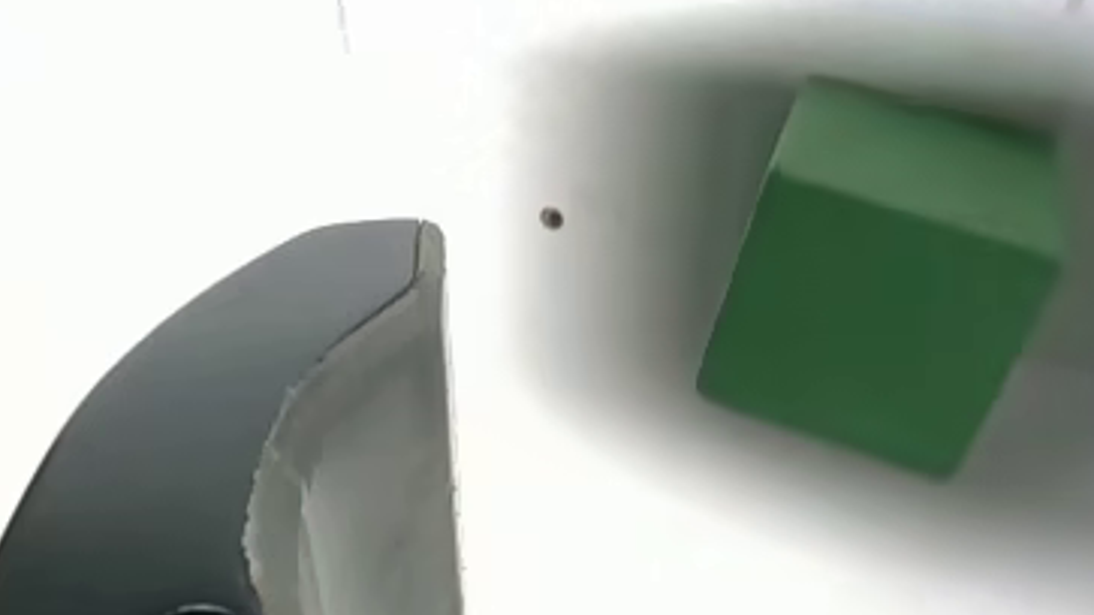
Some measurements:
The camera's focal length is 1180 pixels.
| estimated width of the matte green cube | 4.0 centimetres |
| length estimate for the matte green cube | 5.7 centimetres |
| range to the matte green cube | 16.1 centimetres |
